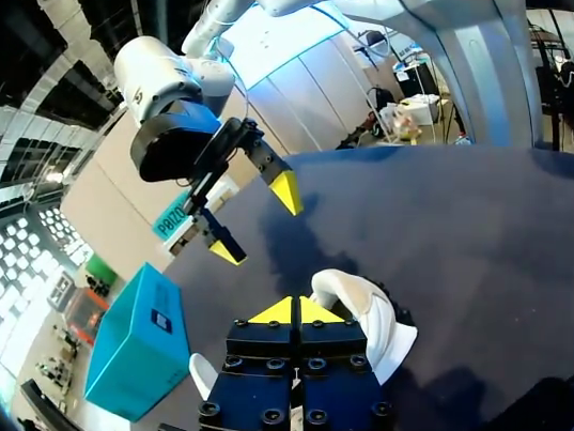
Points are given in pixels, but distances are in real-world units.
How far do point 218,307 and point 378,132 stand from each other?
2453 millimetres

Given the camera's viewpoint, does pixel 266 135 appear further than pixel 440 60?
Yes

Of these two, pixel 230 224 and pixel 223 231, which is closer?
pixel 223 231

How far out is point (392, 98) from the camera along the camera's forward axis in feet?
7.29

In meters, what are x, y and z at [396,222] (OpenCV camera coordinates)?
(0.165, 0.012, 0.316)

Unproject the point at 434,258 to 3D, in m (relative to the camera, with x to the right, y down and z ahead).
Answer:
(0.180, 0.054, 0.232)

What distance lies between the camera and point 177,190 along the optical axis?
6.749ft

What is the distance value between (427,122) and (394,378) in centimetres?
236.4

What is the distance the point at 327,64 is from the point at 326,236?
8.290ft

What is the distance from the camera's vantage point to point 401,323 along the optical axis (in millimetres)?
187

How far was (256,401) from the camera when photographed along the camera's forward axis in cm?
4.7

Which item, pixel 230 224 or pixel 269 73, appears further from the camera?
pixel 269 73

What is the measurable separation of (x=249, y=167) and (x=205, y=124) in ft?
6.41

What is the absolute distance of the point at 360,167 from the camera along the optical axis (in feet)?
1.64

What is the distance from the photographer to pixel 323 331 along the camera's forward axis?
7.4cm

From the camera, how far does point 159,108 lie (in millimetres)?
210

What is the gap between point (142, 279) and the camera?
0.47 metres
